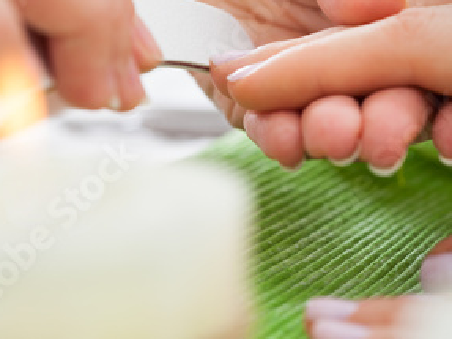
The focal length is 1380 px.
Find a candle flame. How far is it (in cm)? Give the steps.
Position in the image: (14, 98)
Opposite edges: (13, 134), (14, 57)
Span in the image = sqrt((14 - 13)^2 + (134 - 57)^2) = 77 px
Actual span: about 1.7 cm
Depth = focal length * actual span / span in the image = 1380 * 1.7 / 77 = 30.5 cm
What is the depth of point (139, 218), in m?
0.272
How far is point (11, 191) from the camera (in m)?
0.297
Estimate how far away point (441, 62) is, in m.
0.359
